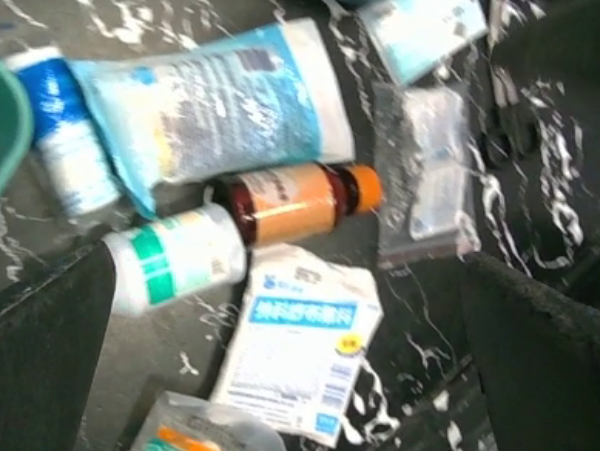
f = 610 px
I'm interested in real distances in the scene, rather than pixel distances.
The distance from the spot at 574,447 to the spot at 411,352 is 352 millimetres.
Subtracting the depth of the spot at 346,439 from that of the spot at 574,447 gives -323 millimetres.
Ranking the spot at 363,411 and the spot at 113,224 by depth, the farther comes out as the spot at 363,411.
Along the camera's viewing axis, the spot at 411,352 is 437 millimetres out.
